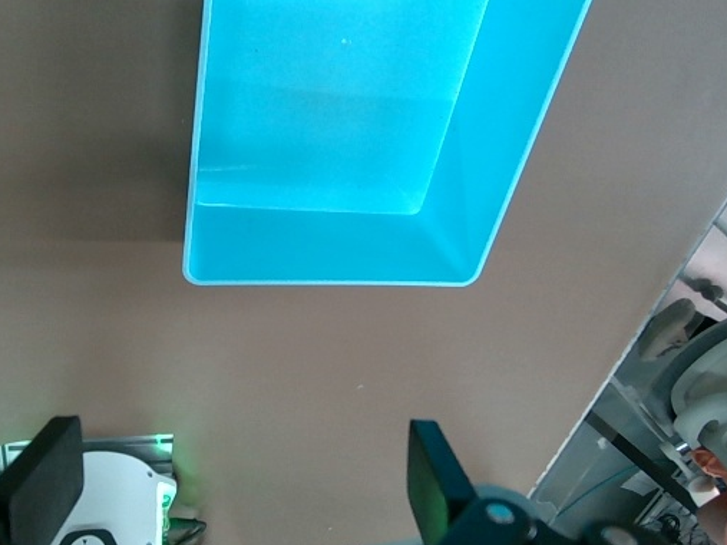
(1) Determine, in the wrist camera frame, whether the TCP must shift up or down to point straight at the blue box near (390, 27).
A) down
B) up
Solution: B)
(2) How far apart sideways are the gripper tips and the blue box, and in what direction?
A) right by 9.4 centimetres
B) left by 9.4 centimetres
Solution: A)
(3) how much further forward from the fingertips to the blue box
A) 13.7 centimetres
B) 29.3 centimetres
Solution: B)
